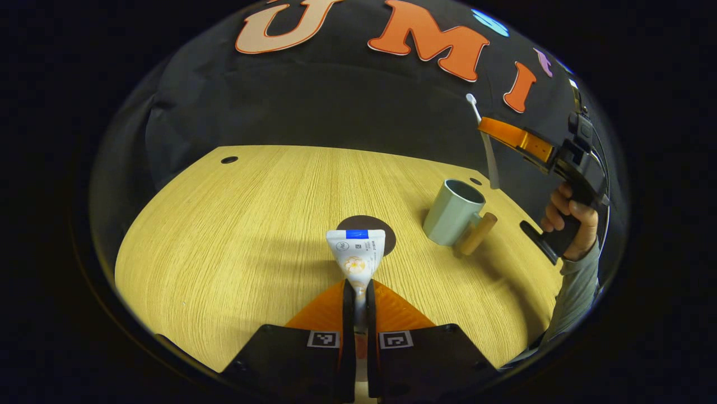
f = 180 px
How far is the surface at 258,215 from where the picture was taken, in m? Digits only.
0.254
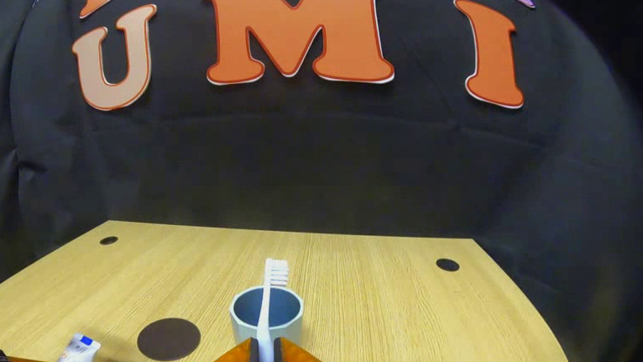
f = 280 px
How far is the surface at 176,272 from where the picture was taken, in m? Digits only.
0.433
